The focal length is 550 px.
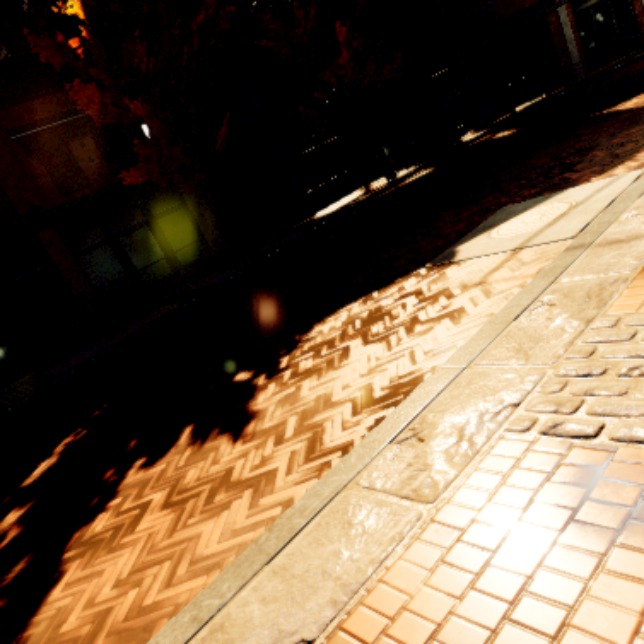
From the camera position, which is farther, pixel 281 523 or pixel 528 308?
pixel 528 308

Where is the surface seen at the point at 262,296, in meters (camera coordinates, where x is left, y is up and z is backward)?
(1.22, 0.47, -11.14)

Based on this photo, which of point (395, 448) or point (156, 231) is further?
point (156, 231)

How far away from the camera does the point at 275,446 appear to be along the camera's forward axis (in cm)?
430

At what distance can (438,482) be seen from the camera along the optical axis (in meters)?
2.70

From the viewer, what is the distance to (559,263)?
471 cm

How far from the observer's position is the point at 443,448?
2.96m

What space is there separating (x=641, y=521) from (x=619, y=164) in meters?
6.91

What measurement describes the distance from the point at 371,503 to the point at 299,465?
113 cm

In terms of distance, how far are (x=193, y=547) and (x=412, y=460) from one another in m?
1.58

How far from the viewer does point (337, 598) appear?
227 centimetres

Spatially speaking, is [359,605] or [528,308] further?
[528,308]

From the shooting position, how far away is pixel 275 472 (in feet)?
12.8

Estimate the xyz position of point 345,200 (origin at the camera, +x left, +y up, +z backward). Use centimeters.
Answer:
(-92, 459, -2156)

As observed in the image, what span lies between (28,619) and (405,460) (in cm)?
281

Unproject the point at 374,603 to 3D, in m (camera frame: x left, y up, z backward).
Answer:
(-0.22, -1.17, -2.17)

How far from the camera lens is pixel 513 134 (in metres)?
17.4

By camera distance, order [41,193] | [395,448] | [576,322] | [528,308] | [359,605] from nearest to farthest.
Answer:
[359,605]
[395,448]
[576,322]
[528,308]
[41,193]

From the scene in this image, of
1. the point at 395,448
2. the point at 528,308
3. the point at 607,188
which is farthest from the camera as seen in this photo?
the point at 607,188

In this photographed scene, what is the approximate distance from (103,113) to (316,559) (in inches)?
597

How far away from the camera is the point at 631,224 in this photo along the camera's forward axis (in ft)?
15.9

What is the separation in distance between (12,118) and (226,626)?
714 inches

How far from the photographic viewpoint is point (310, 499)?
306 cm
